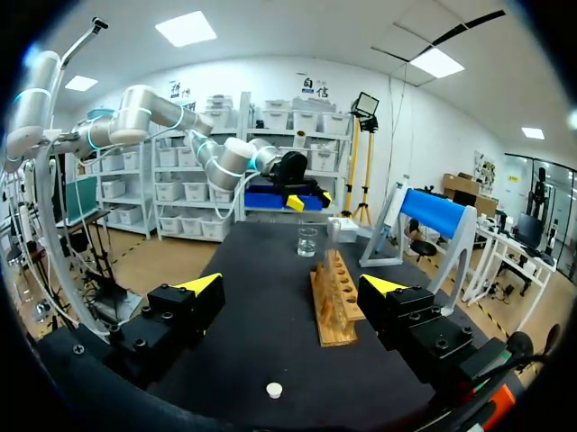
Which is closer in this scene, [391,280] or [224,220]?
[391,280]

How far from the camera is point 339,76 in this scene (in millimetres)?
2151

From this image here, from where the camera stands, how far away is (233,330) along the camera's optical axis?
30.1 cm

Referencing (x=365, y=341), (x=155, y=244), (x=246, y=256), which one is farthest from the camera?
(x=155, y=244)

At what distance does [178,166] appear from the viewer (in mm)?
1908

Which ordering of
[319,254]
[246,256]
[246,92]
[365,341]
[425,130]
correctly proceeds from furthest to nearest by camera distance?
[425,130], [246,92], [319,254], [246,256], [365,341]

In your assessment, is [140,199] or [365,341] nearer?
[365,341]

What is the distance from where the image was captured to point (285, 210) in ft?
6.772

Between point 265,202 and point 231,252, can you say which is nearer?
point 231,252

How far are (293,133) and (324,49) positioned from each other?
137.2 centimetres

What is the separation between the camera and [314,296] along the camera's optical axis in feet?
1.335

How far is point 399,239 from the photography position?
55.0 cm

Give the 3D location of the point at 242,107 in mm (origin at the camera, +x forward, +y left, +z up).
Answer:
(1754, 532, 1093)

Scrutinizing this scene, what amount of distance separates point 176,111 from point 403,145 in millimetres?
2948

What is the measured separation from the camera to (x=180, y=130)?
65.4cm

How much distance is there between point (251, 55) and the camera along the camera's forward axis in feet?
6.565

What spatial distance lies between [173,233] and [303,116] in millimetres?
2096

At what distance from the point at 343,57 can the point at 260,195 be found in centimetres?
222.4

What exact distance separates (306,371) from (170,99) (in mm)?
3292

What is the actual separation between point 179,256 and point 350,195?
2.006m

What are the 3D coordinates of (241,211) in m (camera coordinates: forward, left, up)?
(2.061, 0.568, -0.003)

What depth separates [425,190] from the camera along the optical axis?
206.6cm

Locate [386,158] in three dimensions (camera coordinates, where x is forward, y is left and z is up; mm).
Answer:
(2485, -1379, 764)
